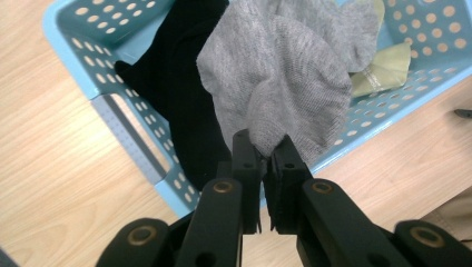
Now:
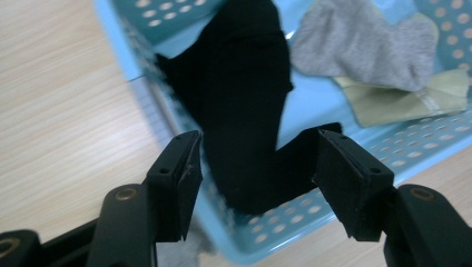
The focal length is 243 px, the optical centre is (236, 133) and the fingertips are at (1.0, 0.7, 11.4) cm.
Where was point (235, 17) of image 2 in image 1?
[187, 14]
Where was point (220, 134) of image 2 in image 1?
[186, 126]
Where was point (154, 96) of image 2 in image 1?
[114, 110]
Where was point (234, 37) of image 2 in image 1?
[188, 35]
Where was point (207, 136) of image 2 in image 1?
[174, 130]
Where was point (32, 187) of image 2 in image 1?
[32, 187]
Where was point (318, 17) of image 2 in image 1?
[268, 4]
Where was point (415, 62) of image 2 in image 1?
[359, 44]
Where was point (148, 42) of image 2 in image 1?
[108, 50]
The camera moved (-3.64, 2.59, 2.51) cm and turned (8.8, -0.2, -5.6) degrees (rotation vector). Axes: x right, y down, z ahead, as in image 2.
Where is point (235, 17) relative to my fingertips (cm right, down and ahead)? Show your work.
Match in image 1: (187, 14)
Lens distortion: small
With the camera's turn undone = (187, 14) rotated by (-8.8, 0.2, 5.6) degrees = (200, 54)
Parallax in y = 54 - 17 = 37 px
Pixels from centre = 54 - 133 = -79 px
Depth = (focal length * move down - pixels from centre * move ahead) / parallax = (243 * 2.59 - (-79) * 2.51) / 37 = (629.37 - (-198.29)) / 37 = 827.66 / 37 = 22.4 cm
Right of the camera = (x - centre x) * depth / focal length = (235 - 236) * 22.4 / 243 = -0.1 cm
Down from the camera = (y - centre y) * depth / focal length = (17 - 133) * 22.4 / 243 = -10.7 cm
Offset = (right, down, depth) - fingertips = (-0.1, -10.7, 22.4) - (1.0, 0.7, 11.4) = (-1.1, -11.4, 11.0) cm
Is that point where the fingertips would close? no
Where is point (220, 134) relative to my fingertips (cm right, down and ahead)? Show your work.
Match in image 1: (186, 126)
Lens distortion: small
With the camera's turn undone = (186, 126) rotated by (-8.8, 0.2, 5.6) degrees = (186, 159)
Parallax in x = 186 - 220 = -34 px
Pixels from centre = 186 - 236 = -50 px
Depth = (focal length * move right - pixels from centre * move ahead) / parallax = (243 * (-3.64) - (-50) * 2.51) / (-34) = (-884.52 - (-125.5)) / (-34) = -759.02 / (-34) = 22.3 cm
Right of the camera = (x - centre x) * depth / focal length = (220 - 236) * 22.3 / 243 = -1.5 cm
Down from the camera = (y - centre y) * depth / focal length = (134 - 133) * 22.3 / 243 = 0.1 cm
Offset = (right, down, depth) - fingertips = (-1.5, 0.1, 22.3) - (1.0, 0.7, 11.4) = (-2.5, -0.6, 10.9) cm
Is that point where the fingertips would close? no
